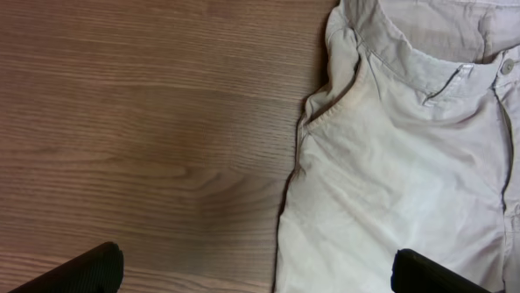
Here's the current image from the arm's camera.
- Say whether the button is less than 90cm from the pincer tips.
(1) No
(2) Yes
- 2
